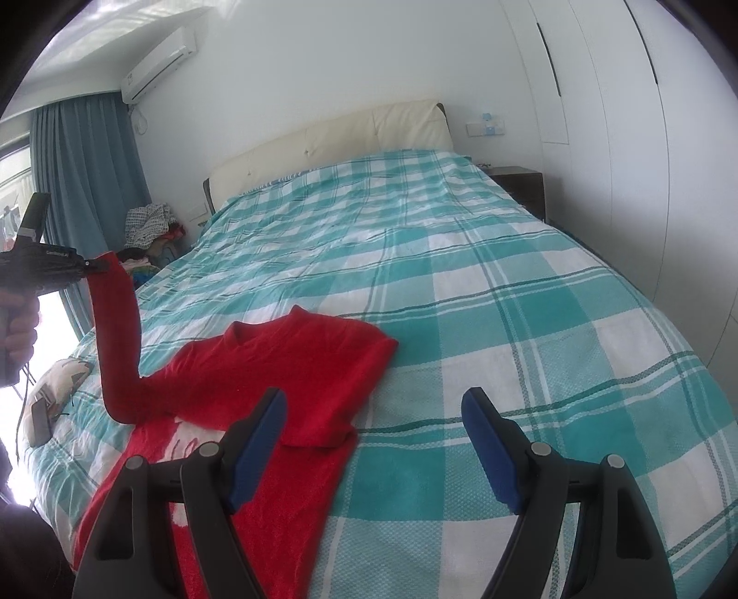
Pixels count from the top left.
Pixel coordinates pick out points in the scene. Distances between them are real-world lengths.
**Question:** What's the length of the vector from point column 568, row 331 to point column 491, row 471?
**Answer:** Roughly 23.8cm.

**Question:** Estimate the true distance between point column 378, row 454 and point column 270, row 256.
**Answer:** Roughly 77.4cm.

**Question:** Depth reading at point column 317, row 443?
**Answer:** Roughly 22.9cm.

